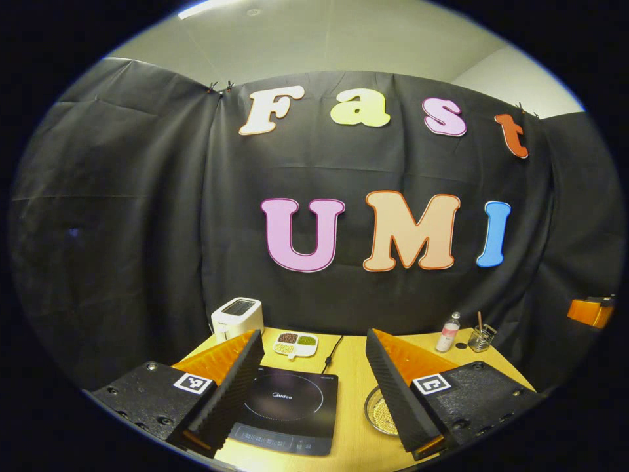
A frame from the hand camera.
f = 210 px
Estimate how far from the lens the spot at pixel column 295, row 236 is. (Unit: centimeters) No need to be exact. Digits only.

73

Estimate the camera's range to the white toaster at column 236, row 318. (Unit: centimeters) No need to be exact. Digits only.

59

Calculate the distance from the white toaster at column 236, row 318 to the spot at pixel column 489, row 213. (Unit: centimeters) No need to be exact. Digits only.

99

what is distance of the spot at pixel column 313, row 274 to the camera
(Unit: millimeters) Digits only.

734

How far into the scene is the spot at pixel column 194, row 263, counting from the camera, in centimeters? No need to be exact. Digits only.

77

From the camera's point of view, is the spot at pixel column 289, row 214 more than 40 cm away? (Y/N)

Y

